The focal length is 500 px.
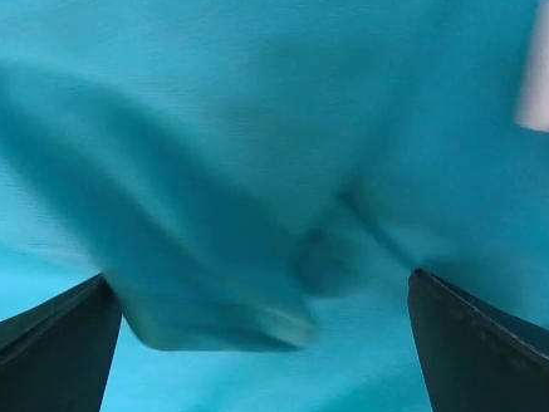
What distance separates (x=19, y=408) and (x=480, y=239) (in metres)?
0.115

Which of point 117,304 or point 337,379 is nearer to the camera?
point 117,304

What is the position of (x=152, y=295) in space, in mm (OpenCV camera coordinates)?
(-39, 29, 156)

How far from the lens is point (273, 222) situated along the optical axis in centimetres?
14.4

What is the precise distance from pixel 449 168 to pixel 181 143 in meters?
0.070

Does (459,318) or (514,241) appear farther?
(514,241)

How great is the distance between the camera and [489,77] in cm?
11.4

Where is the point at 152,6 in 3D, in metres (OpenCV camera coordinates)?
(-0.029, -0.047, 0.117)

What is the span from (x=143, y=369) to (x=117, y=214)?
7.9cm

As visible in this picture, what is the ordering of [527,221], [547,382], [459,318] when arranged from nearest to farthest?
[547,382] → [459,318] → [527,221]

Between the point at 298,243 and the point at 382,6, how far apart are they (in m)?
0.068

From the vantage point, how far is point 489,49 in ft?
0.365

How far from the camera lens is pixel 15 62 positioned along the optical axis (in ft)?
0.425

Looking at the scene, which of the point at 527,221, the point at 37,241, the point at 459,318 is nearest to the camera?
the point at 459,318

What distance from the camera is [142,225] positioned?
14.7 cm

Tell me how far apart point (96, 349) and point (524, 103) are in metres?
0.120

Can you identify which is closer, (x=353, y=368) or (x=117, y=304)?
(x=117, y=304)

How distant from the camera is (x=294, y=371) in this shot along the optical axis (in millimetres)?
177

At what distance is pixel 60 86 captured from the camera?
132 mm

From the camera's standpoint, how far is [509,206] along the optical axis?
0.128m

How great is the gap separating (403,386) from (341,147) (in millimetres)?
90

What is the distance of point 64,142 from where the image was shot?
14.0 cm

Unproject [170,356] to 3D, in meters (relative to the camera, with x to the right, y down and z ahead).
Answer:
(-0.040, 0.057, 0.187)
